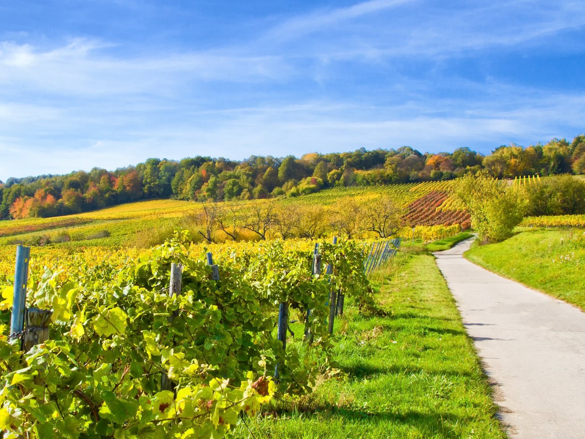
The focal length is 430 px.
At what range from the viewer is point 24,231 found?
6365cm

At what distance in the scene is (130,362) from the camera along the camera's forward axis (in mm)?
2493

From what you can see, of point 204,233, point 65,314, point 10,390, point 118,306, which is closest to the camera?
point 10,390

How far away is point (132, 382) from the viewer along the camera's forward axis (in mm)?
2033

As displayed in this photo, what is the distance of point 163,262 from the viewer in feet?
11.9

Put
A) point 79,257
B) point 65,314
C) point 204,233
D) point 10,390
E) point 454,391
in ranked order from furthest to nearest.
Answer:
1. point 204,233
2. point 79,257
3. point 454,391
4. point 65,314
5. point 10,390

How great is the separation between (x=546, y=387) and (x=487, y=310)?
16.3 feet

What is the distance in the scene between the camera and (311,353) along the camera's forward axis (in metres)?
6.19

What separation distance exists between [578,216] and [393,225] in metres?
21.6

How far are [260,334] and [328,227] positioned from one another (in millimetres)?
45546

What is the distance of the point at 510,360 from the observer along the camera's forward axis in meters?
6.15

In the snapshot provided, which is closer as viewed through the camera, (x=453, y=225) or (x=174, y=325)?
(x=174, y=325)

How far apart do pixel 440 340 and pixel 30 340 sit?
6.34 metres

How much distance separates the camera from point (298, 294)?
4840mm

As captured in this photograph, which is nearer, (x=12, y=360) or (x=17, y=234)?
(x=12, y=360)

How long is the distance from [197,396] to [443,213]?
69828 mm

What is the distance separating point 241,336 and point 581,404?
12.9 ft

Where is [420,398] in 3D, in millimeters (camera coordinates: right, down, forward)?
(1375, 1921, 4630)

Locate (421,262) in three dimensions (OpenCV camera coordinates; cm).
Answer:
(698, 233, 2314)

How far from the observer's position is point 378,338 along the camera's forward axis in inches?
278

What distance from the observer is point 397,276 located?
650 inches

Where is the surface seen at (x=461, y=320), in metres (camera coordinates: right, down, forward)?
(3.44, 2.05, 8.76)

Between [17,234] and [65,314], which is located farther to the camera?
[17,234]
